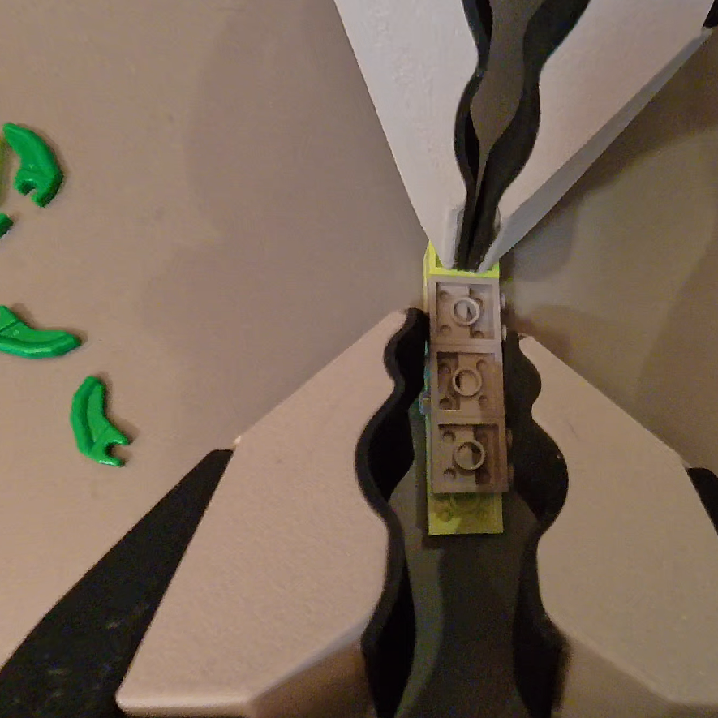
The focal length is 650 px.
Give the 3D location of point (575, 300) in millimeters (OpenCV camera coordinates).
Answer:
(55, -15, 157)

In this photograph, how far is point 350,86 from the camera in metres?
0.171

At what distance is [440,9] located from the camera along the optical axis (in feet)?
0.327

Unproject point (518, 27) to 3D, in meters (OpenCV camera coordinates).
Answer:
(0.045, -0.090, 0.178)

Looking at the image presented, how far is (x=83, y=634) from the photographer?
7.5cm

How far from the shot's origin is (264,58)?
6.75 inches

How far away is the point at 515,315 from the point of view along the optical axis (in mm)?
155

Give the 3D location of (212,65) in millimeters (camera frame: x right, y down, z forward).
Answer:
(-33, -70, 170)

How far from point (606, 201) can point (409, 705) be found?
0.130 meters

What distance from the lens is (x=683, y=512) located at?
0.079 metres

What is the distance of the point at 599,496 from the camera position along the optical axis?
83 millimetres

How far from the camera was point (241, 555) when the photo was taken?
8.2 cm

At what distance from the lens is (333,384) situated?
0.113 metres
